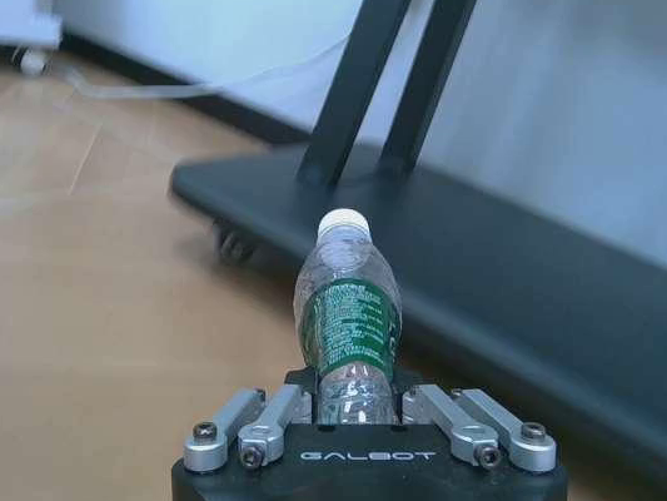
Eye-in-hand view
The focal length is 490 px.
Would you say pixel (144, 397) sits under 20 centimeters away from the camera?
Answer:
No
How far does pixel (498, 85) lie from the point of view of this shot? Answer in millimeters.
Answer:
706
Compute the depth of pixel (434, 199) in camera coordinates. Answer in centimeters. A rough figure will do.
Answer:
59
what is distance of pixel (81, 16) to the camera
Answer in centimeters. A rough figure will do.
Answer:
105
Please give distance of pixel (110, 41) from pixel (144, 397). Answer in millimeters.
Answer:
964
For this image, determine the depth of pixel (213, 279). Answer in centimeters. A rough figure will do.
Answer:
46
